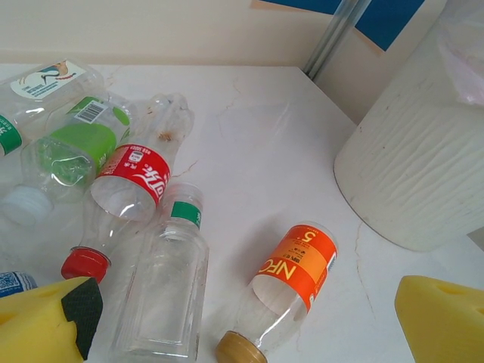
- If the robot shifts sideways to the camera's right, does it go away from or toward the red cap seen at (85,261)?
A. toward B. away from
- B
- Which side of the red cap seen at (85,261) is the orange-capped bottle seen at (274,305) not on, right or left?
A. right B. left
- B
